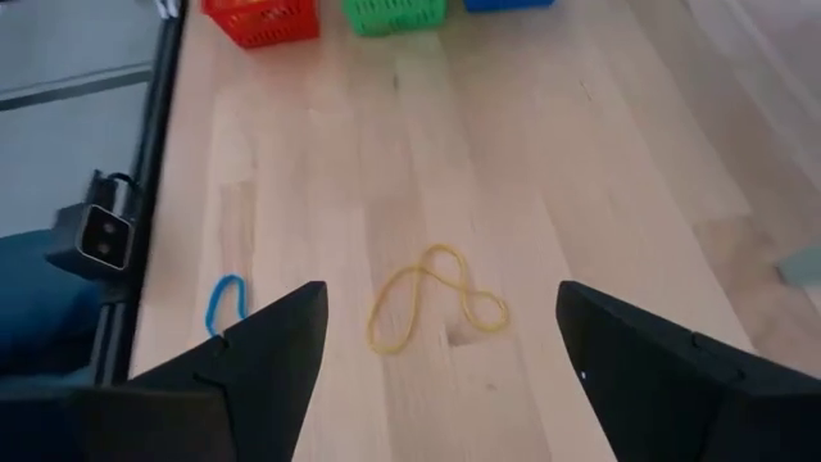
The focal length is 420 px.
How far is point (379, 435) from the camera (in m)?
0.265
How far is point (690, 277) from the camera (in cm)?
28.4
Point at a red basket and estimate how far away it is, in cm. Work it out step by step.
Position in the image: (261, 23)
Endpoints: (217, 23), (317, 23)
Size in pixels = 317 - 217 = 100 px
Actual size ≈ 9.9 cm
Distance from the camera = focal length · actual size / size in pixels = 420 · 9.9 / 100 = 41.6 cm
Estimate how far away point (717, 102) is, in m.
0.345
